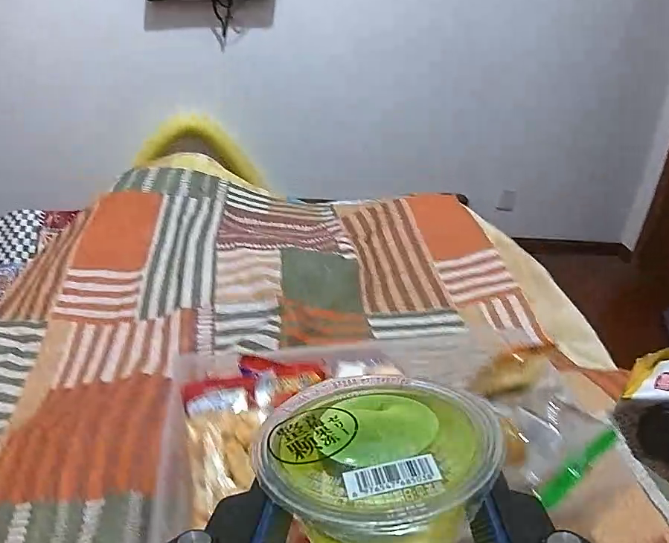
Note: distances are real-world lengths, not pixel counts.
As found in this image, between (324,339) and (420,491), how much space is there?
1.401 ft

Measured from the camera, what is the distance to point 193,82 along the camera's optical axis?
1.36m

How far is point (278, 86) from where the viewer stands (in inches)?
56.55

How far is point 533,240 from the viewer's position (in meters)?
2.01

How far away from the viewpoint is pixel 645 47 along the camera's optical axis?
61.56 inches

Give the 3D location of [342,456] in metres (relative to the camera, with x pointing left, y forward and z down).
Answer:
(-0.001, 0.098, 0.042)

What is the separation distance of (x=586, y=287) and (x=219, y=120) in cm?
163.3

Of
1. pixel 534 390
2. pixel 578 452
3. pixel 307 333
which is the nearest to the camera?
pixel 578 452

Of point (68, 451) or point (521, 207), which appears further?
point (521, 207)

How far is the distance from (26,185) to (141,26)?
666 millimetres

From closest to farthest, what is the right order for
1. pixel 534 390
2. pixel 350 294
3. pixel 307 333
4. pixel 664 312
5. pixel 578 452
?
pixel 578 452 < pixel 534 390 < pixel 307 333 < pixel 350 294 < pixel 664 312

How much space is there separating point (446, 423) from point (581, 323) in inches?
21.74

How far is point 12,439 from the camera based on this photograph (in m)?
0.31

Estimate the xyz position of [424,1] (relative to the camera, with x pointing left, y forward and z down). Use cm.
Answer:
(-27.8, 136.8, -95.2)

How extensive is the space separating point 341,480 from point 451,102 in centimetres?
169.7

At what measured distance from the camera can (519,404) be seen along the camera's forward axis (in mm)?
230

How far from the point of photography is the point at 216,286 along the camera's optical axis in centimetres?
54.5

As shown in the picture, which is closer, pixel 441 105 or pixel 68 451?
pixel 68 451

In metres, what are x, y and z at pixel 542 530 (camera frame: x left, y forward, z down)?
(-0.041, 0.074, 0.051)

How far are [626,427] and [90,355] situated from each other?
19.88 inches

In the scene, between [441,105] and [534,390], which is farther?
[441,105]

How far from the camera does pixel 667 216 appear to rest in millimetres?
1796

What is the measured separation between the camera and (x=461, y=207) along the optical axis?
755mm
